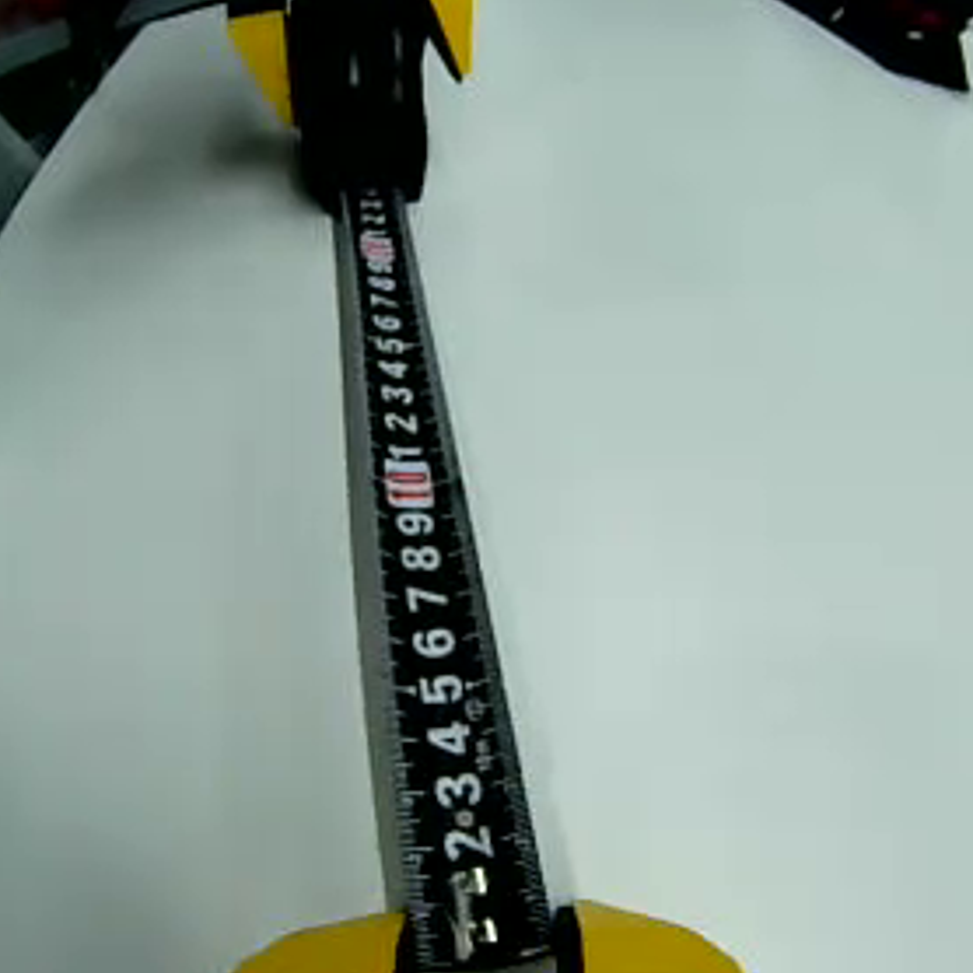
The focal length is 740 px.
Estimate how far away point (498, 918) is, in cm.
11.3
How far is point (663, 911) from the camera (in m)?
0.127
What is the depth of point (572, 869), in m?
0.132
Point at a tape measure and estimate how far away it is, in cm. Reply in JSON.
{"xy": [446, 747], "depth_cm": 13.2}
